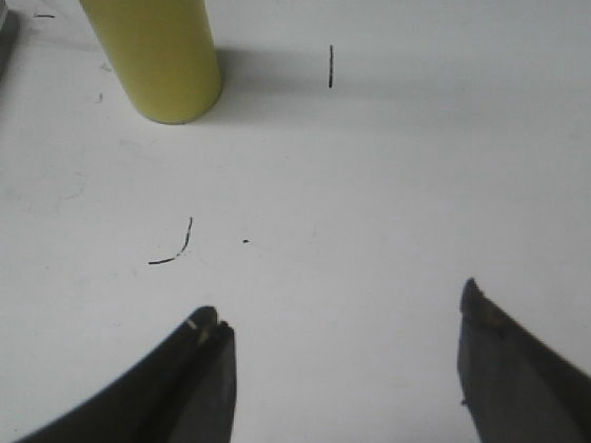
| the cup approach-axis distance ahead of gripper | 17.1 cm |
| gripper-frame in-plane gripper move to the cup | 9.6 cm left; 6.9 cm up |
